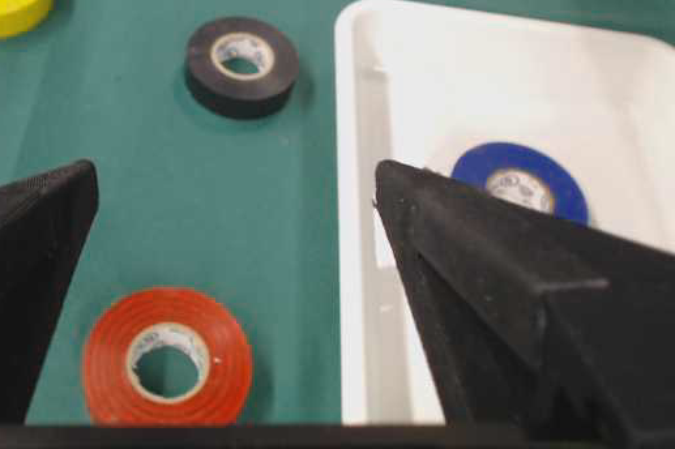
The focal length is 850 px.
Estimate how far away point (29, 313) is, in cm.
12.8
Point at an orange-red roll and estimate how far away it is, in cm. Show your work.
Location: (107, 358)
Edges: (82, 356), (252, 356)
Size in pixels = 252 - 82 = 170 px
Physical size ≈ 7.2 cm
Distance = focal length × physical size / size in pixels = 850 × 7.2 / 170 = 36.0 cm
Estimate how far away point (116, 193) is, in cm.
43.0
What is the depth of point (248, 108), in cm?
46.5
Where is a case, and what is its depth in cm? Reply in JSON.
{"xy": [362, 216], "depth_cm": 40.1}
